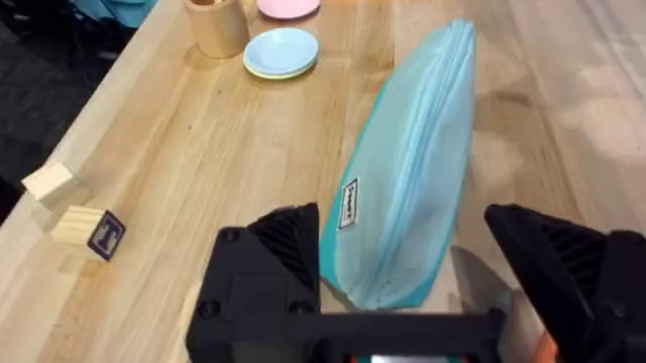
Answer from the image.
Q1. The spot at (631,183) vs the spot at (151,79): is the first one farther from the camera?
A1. no

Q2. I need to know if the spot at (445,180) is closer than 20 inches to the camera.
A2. yes

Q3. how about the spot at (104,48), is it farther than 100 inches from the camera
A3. no

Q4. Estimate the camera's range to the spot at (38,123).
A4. 65.1 inches

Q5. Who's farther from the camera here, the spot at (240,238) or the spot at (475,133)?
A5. the spot at (475,133)

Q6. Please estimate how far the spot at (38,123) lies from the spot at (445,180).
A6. 78.1 inches

